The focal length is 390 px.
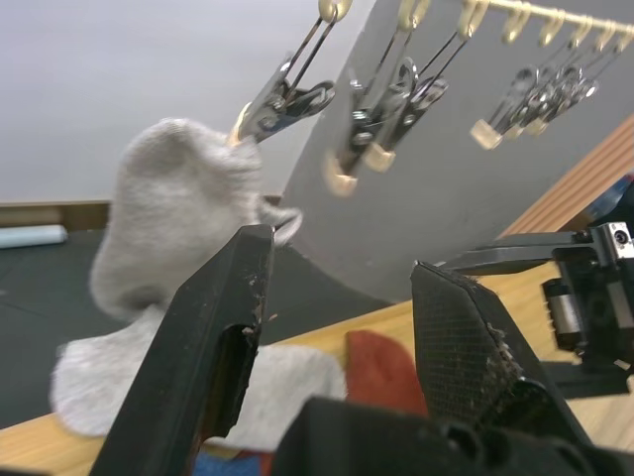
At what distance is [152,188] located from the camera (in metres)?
0.14

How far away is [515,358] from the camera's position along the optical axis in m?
0.06

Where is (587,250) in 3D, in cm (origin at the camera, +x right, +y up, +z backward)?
(12.2, -0.6, -17.3)

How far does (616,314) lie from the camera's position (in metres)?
0.16

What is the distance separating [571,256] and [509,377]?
0.482 feet

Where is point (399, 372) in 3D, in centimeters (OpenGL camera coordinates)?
(6.5, -10.6, -30.7)

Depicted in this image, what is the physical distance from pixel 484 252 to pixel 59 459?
0.749 ft

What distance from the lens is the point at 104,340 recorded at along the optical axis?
0.733ft

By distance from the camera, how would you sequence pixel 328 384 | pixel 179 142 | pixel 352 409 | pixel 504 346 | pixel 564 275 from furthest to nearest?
pixel 328 384, pixel 564 275, pixel 179 142, pixel 504 346, pixel 352 409

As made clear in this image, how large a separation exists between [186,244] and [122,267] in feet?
0.15

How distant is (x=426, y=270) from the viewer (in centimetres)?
9.7

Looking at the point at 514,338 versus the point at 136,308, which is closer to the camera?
the point at 514,338

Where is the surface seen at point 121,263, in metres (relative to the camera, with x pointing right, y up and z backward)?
(-0.091, -0.012, -0.179)

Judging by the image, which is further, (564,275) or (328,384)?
(328,384)

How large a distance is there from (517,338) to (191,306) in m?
0.06

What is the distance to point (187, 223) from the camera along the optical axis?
0.15 metres

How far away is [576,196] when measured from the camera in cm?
48.6

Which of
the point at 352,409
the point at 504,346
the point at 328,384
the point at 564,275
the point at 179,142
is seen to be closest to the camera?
the point at 352,409

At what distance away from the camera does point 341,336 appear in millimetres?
327

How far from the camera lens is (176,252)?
0.16 m

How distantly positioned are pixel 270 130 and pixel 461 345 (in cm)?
9.9

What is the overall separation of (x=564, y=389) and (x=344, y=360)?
0.18 m

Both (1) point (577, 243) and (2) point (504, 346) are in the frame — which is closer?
(2) point (504, 346)
